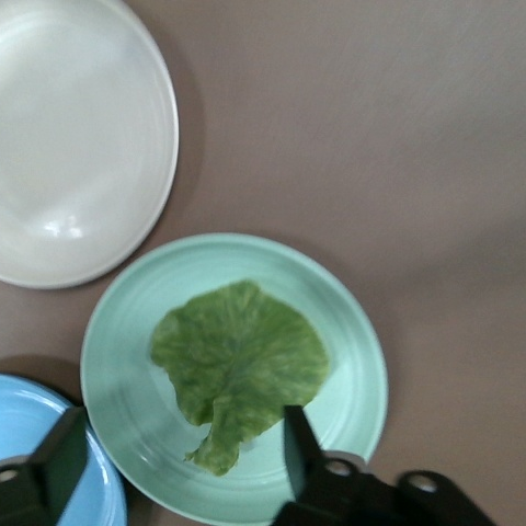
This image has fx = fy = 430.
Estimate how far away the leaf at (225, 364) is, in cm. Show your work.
Physical span ≈ 9.8 cm
Edges: (177, 307), (275, 422)
Span in the image = √((275 - 177)² + (422 - 307)²) = 151 px
Depth = focal length · physical span / span in the image = 430 · 9.8 / 151 = 27.9 cm
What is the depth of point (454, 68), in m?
0.240
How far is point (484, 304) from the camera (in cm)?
25.3
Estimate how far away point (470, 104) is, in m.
0.241
